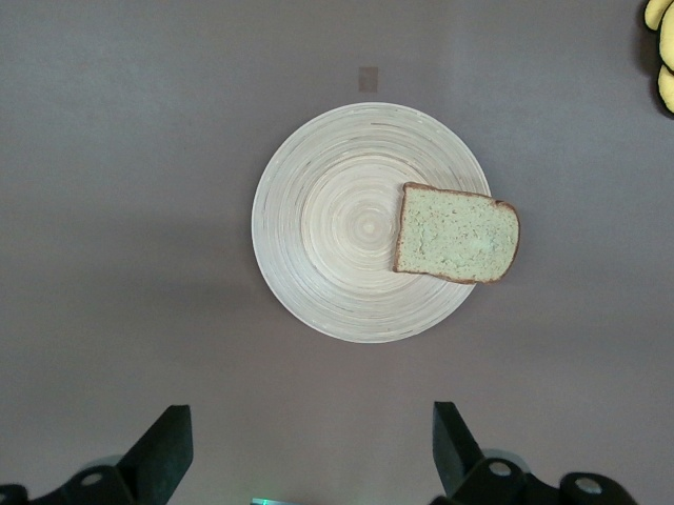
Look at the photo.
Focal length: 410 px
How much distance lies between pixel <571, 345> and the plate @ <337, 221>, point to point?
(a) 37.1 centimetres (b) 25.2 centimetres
(a)
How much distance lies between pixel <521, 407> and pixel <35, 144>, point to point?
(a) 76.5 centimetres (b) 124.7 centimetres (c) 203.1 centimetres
(a)
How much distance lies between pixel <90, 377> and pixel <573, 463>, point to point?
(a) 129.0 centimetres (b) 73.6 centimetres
(b)
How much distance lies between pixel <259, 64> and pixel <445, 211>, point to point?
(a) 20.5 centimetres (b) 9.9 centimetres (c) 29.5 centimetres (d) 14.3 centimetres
(c)
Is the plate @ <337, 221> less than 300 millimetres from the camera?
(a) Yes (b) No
(b)
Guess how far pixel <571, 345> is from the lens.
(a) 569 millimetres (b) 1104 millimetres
(a)
